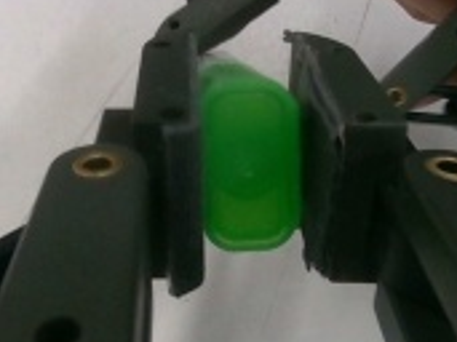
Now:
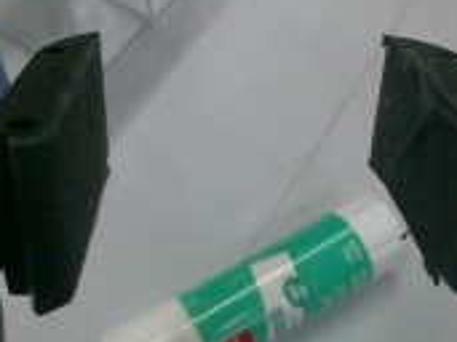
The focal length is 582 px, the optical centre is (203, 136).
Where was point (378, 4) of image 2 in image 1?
[11, 183]
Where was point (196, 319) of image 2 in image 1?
out of view
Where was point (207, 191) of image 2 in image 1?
out of view
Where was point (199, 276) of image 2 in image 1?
out of view
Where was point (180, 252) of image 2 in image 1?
out of view
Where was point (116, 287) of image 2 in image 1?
out of view
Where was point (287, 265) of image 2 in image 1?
out of view
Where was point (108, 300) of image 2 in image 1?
out of view
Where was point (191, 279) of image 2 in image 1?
out of view
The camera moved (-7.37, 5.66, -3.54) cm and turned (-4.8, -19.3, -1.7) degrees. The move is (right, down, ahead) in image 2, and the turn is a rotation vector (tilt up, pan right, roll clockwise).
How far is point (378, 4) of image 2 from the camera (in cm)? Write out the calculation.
In image 1: (11, 183)
Lens distortion: small
With the camera's turn undone = (11, 183) rotated by (4.8, 19.3, 1.7) degrees = (213, 130)
Disparity in x = 213 - 378 = -165 px
Pixels from centre = 213 - 203 = 10 px
Depth = (focal length * move right - pixels from centre * move ahead) / disparity = (582 * (-7.37) - 10 * (-3.54)) / (-165) = (-4289.34 - (-35.4)) / (-165) = -4253.94 / (-165) = 25.8 cm
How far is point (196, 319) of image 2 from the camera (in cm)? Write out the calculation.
In image 1: out of view, so can't triangulate
Estimated depth ~ 16.5 cm
